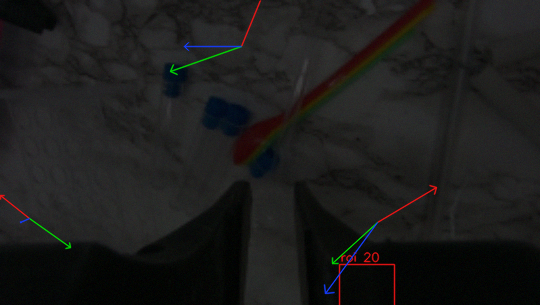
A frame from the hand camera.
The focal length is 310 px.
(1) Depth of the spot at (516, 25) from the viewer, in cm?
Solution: About 13.3 centimetres.
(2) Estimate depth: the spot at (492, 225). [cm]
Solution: The depth is 15.9 centimetres.
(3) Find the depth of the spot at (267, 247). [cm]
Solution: About 20.9 centimetres from the camera.
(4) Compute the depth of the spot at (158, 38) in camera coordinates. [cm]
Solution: 19.4 centimetres, roughly.
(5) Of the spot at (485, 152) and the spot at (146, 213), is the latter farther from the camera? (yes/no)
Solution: yes
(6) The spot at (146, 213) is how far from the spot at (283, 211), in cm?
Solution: approx 10.7 centimetres
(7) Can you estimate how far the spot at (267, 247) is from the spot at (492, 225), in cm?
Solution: approx 13.1 centimetres
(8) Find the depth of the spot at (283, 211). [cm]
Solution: 19.8 centimetres from the camera.
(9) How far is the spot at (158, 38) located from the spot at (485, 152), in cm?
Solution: Looks like 19.4 centimetres.
